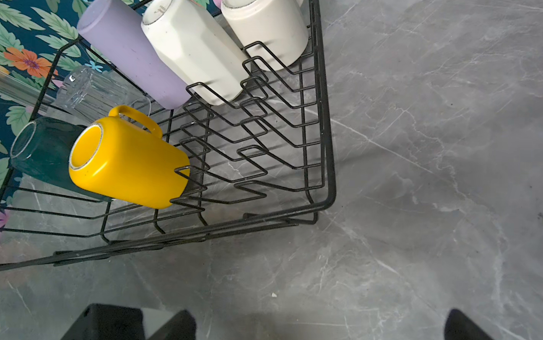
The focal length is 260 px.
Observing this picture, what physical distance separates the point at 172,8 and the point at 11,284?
569mm

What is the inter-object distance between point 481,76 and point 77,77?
0.52 meters

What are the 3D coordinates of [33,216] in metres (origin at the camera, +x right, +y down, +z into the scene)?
(-0.472, 0.089, 0.602)

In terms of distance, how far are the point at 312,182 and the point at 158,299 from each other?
0.25 meters

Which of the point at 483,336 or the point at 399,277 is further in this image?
the point at 399,277

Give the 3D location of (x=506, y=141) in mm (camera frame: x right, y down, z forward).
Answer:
(216, -25, 205)

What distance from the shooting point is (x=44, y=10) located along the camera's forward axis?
575 mm

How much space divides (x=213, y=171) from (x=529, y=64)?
1.244 feet

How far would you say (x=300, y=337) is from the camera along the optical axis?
0.24 m

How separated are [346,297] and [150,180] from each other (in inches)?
9.80

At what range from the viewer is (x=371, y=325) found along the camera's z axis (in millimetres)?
215

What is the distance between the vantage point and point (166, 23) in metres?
0.29

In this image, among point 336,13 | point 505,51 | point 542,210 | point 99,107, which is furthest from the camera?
point 99,107

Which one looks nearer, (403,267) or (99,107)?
(403,267)

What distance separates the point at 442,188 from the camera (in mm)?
221

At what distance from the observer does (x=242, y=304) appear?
0.29 meters

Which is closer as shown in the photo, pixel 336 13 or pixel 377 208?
pixel 377 208

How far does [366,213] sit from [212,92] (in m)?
0.23

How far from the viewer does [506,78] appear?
22.2 cm

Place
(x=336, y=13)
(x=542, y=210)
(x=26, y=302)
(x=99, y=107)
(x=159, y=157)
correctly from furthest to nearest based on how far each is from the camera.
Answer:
(x=26, y=302)
(x=99, y=107)
(x=336, y=13)
(x=159, y=157)
(x=542, y=210)

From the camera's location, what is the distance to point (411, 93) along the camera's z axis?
0.27 metres

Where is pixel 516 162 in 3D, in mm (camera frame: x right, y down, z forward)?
(216, -7, 195)

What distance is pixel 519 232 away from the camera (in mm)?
179
